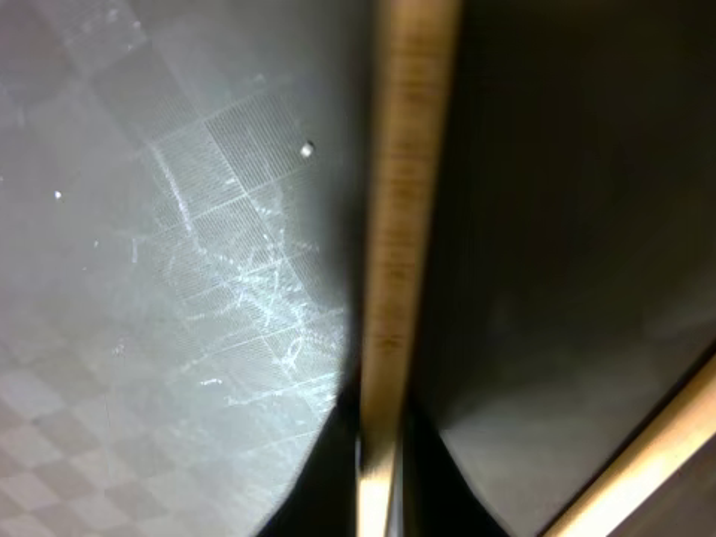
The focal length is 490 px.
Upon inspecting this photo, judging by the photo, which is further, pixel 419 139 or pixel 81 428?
pixel 81 428

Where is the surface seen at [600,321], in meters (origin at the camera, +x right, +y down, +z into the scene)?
(0.042, 0.009, 0.080)

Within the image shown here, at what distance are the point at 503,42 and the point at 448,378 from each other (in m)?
0.06

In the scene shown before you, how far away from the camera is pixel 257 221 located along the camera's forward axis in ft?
0.26

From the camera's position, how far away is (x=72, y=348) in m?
0.10

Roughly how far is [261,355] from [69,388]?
45mm

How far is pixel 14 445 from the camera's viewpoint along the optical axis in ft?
0.38

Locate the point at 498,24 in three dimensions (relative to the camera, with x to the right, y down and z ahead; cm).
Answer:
(1.8, -3.2, 6.2)

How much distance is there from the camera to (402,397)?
3.48 inches

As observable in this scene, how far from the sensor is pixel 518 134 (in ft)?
0.22

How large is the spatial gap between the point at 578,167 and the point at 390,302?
0.04 metres

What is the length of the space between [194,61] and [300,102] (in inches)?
0.62

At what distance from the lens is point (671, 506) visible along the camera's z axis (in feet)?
0.31

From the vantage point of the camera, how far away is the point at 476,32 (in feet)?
0.20

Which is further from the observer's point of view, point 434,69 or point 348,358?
point 348,358

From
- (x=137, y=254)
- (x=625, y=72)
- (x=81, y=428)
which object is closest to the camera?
(x=625, y=72)

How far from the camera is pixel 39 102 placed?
0.247ft

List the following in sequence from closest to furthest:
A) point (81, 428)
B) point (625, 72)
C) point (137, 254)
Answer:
point (625, 72) < point (137, 254) < point (81, 428)

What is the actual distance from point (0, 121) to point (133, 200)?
0.02m

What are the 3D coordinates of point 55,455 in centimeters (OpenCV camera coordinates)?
(-7.0, 4.3, 11.6)

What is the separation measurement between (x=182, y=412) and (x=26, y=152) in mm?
56

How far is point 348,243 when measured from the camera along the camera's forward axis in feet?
0.26
